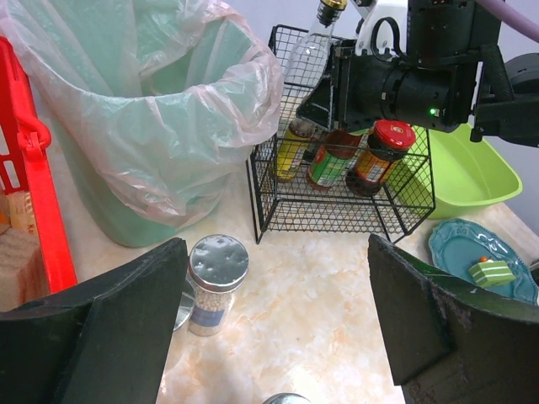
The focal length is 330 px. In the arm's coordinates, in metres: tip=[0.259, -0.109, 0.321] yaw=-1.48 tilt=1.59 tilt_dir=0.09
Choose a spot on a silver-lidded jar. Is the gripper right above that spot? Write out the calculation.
Silver-lidded jar: at (220, 258)
Spot straight below the gripper: (212, 392)
Gap right in the image ≈ -0.017 m, after correcting for the viewing angle (in raw pixels, the point is right of the landing spot)
Gap up in the image ≈ 0.084 m
Image right, in the arm's axes = (cos(yaw), sin(yaw)) = (cos(-1.48), sin(-1.48)) = (0.091, -0.996)
Image up, in the arm's axes = (-sin(yaw), cos(yaw)) = (0.996, 0.091)
Move = gap right × image right + gap up × image up = -0.017 × (0.091, -0.996) + 0.084 × (0.996, 0.091) = (0.082, 0.025) m
Goal = tip + move = (0.259, -0.109) + (0.082, 0.025) = (0.341, -0.084) m
Distance to move = √(0.082² + 0.025²) = 0.086 m
Lined up (within 0.02 m)? 0.086 ≥ 0.02, so no
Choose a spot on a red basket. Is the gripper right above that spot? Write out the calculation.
Red basket: at (27, 136)
Spot straight below the gripper: (212, 392)
Gap right in the image ≈ -0.170 m
Gap up in the image ≈ 0.106 m
Image right, in the arm's axes = (cos(yaw), sin(yaw)) = (cos(-1.48), sin(-1.48)) = (0.091, -0.996)
Image up, in the arm's axes = (-sin(yaw), cos(yaw)) = (0.996, 0.091)
Move = gap right × image right + gap up × image up = -0.170 × (0.091, -0.996) + 0.106 × (0.996, 0.091) = (0.090, 0.179) m
Goal = tip + move = (0.259, -0.109) + (0.090, 0.179) = (0.349, 0.070) m
Distance to move = √(0.090² + 0.179²) = 0.200 m
Lined up (within 0.02 m)? 0.200 ≥ 0.02, so no
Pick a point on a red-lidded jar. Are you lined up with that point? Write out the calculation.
Red-lidded jar: at (392, 138)
Spot straight below the gripper: (212, 392)
Gap right in the image ≈ 0.207 m
Gap up in the image ≈ 0.309 m
Image right, in the arm's axes = (cos(yaw), sin(yaw)) = (cos(-1.48), sin(-1.48)) = (0.091, -0.996)
Image up, in the arm's axes = (-sin(yaw), cos(yaw)) = (0.996, 0.091)
Move = gap right × image right + gap up × image up = 0.207 × (0.091, -0.996) + 0.309 × (0.996, 0.091) = (0.327, -0.178) m
Goal = tip + move = (0.259, -0.109) + (0.327, -0.178) = (0.586, -0.287) m
Distance to move = √(0.327² + (-0.178)²) = 0.372 m
Lined up (within 0.02 m)? 0.372 ≥ 0.02, so no
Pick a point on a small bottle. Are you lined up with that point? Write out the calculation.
Small bottle: at (330, 163)
Spot straight below the gripper: (212, 392)
Gap right in the image ≈ 0.134 m
Gap up in the image ≈ 0.303 m
Image right, in the arm's axes = (cos(yaw), sin(yaw)) = (cos(-1.48), sin(-1.48)) = (0.091, -0.996)
Image up, in the arm's axes = (-sin(yaw), cos(yaw)) = (0.996, 0.091)
Move = gap right × image right + gap up × image up = 0.134 × (0.091, -0.996) + 0.303 × (0.996, 0.091) = (0.314, -0.106) m
Goal = tip + move = (0.259, -0.109) + (0.314, -0.106) = (0.573, -0.215) m
Distance to move = √(0.314² + (-0.106)²) = 0.331 m
Lined up (within 0.02 m)? 0.331 ≥ 0.02, so no
